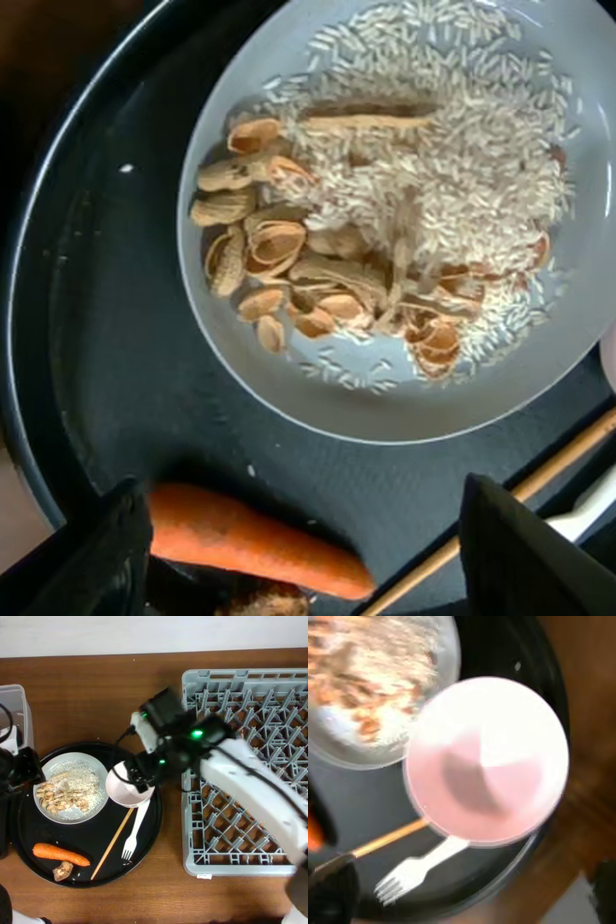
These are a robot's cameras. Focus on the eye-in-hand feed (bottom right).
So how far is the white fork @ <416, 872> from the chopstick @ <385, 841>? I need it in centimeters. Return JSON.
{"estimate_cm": 4.5}
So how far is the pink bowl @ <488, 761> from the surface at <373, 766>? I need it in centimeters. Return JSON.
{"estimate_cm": 10.7}
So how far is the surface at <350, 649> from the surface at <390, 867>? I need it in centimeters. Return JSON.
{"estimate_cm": 21.3}
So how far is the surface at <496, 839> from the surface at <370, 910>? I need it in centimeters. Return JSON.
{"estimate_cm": 18.7}
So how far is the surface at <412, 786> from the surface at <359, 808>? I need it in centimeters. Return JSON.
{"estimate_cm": 10.6}
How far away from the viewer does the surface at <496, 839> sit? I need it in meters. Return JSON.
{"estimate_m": 0.191}
